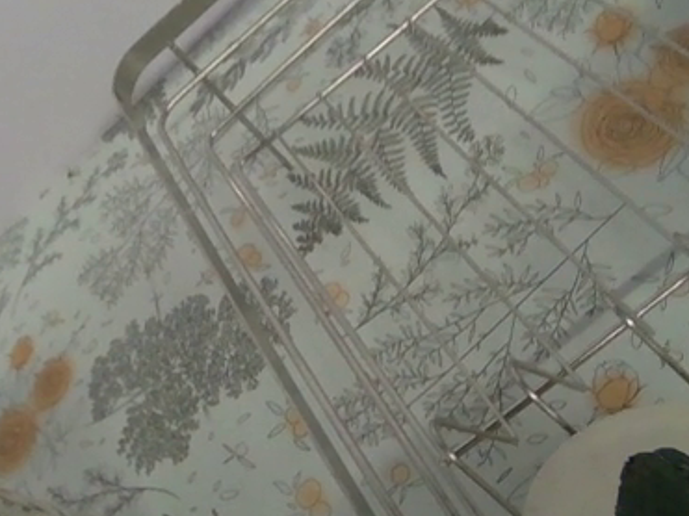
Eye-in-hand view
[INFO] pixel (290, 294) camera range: 16 inches
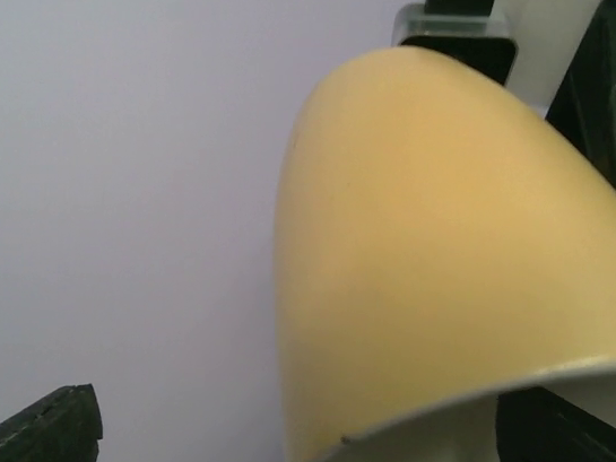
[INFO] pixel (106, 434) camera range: 17 inches
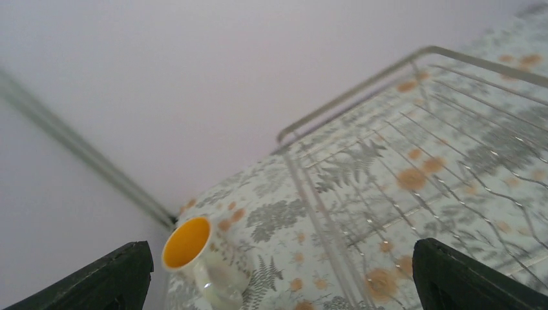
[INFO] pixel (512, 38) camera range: 22 inches
